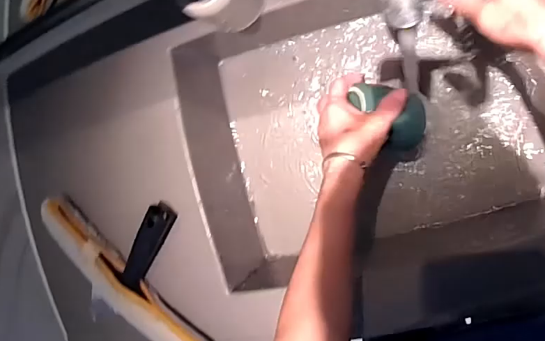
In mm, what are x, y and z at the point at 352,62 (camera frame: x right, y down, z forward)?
(112, -153, 586)

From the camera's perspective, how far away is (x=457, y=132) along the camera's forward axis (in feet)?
1.814

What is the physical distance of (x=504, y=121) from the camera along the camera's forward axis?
52.5cm

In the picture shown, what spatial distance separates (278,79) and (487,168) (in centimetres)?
32.9

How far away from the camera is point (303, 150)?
2.051ft

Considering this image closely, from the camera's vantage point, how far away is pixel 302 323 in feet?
1.206

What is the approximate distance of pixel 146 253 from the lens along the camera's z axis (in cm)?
52.4

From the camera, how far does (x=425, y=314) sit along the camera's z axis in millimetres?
459

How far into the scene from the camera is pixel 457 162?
0.553m

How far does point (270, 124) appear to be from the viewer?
0.639m

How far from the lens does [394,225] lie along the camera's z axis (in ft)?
1.920

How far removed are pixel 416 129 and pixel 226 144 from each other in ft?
0.881

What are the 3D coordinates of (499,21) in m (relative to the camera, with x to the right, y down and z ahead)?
(0.168, -0.112, 0.273)

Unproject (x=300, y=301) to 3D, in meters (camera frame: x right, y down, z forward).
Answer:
(0.021, 0.120, 0.380)

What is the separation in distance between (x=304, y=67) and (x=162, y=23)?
0.824 ft
